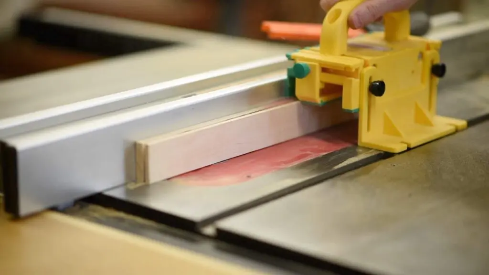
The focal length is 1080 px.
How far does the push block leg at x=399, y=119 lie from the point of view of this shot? approximately 138 cm
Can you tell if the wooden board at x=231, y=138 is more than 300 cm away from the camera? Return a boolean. false
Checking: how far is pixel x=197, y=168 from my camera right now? approximately 126 cm
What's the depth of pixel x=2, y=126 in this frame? approximately 120 cm
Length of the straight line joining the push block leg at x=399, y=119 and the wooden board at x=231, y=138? approximately 23 cm
